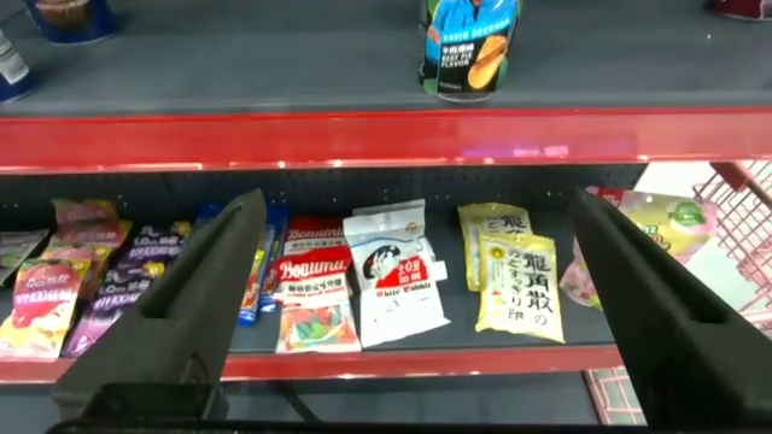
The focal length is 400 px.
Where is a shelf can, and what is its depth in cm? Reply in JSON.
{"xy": [467, 25], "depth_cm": 25.1}
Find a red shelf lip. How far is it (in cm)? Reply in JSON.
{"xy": [491, 136], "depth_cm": 29.2}
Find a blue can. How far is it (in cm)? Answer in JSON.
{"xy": [76, 22], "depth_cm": 36.2}
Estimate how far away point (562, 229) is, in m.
0.733
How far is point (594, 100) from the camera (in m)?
0.288
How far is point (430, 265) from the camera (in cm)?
64.0
